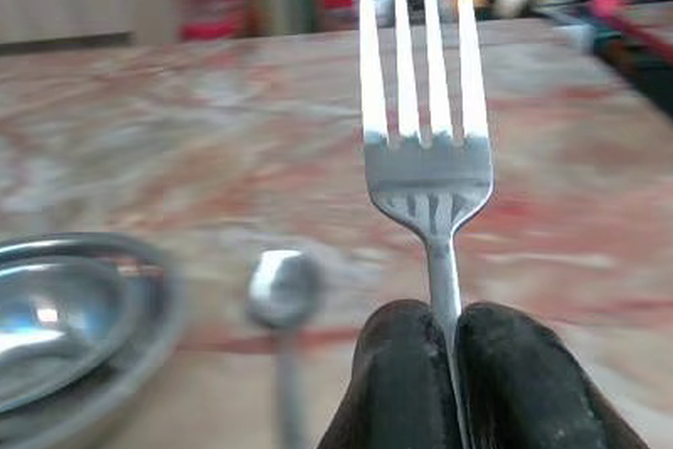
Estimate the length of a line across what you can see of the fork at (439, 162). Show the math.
Real size ≈ 2.3 cm
Edges: (365, 170), (490, 157)
Size in pixels = √((490 − 365)² + (170 − 157)²) = 126 px
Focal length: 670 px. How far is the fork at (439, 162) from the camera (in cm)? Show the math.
Distance from the camera = focal length × real size / size in pixels = 670 × 2.3 / 126 = 12.2 cm
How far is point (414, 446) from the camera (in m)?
0.063
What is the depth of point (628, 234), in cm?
42.9
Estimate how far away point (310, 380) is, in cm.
32.8
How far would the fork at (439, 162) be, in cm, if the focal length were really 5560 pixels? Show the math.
Distance from the camera = focal length × real size / size in pixels = 5560 × 2.3 / 126 = 101.5 cm
